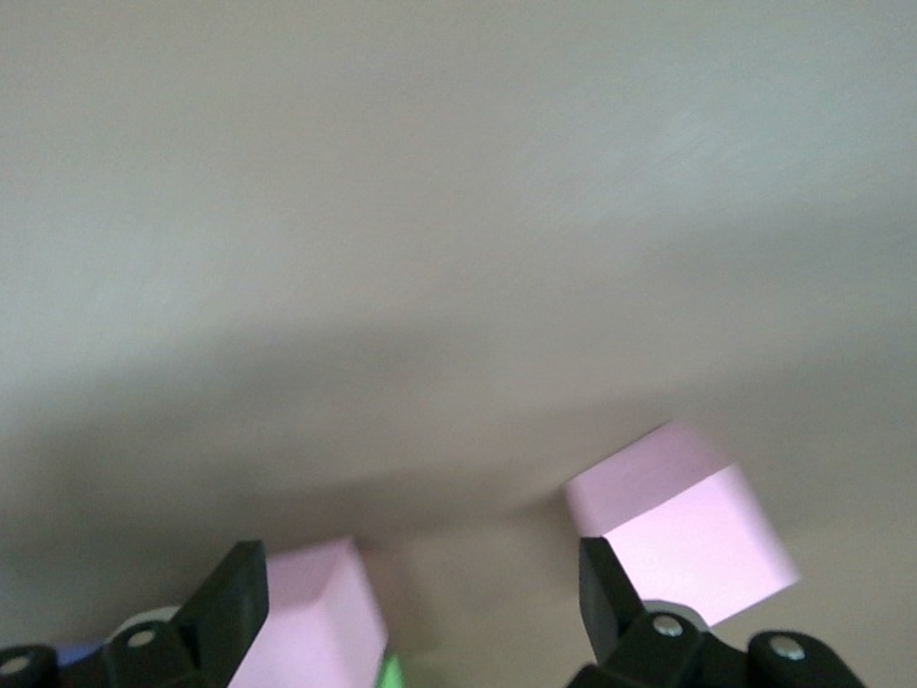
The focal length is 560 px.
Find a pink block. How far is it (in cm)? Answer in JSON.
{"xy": [685, 526], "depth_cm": 22.0}
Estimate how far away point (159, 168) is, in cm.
26.0
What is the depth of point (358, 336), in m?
0.272
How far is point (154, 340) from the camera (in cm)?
27.5
